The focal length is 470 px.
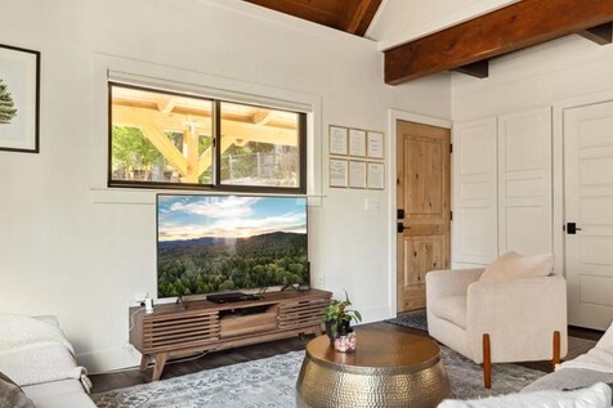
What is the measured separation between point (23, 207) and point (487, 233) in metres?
4.34

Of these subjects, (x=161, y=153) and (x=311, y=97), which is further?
(x=311, y=97)

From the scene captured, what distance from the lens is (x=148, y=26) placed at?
350 cm

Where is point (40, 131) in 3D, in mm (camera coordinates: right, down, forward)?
(-1701, -461, 3079)

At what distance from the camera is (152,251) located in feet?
11.4

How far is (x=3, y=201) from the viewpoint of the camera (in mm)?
2951

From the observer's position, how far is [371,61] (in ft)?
15.7

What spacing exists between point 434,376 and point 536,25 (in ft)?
9.52

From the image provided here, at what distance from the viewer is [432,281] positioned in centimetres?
352

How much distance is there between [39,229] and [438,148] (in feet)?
13.3

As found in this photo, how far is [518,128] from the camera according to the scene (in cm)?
489

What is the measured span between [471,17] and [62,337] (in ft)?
12.5

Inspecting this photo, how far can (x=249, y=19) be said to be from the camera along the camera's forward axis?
3.99 metres

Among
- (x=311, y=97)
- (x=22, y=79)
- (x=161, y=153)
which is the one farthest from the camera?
(x=311, y=97)

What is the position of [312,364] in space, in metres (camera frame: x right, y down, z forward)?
(0.03, 0.73, 2.13)

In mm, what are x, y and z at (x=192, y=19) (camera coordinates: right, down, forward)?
(-878, -1421, 3703)

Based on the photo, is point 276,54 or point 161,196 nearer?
point 161,196

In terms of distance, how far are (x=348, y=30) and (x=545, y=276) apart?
10.00 feet

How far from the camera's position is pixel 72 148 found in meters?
3.19

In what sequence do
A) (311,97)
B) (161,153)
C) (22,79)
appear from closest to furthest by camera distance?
(22,79)
(161,153)
(311,97)

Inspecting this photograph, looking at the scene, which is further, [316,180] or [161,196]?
[316,180]

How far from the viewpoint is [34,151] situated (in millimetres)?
3052

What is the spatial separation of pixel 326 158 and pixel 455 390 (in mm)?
2371
